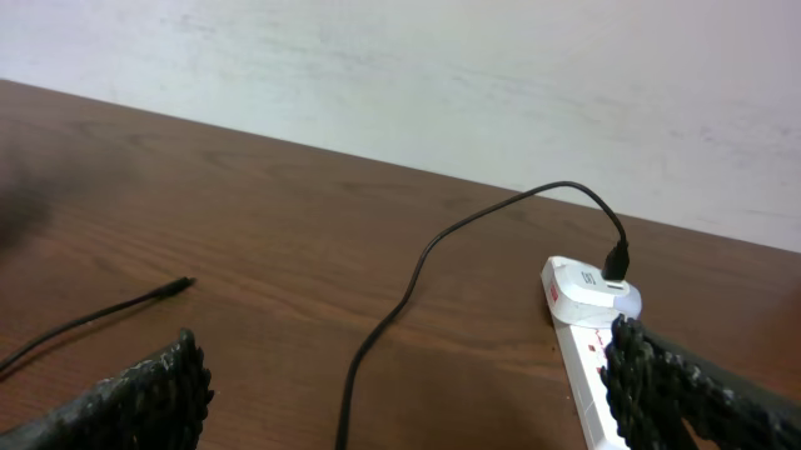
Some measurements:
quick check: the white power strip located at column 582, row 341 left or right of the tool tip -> right
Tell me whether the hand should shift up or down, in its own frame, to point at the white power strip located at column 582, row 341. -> down
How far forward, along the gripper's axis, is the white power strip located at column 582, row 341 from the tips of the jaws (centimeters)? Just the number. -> 18.2
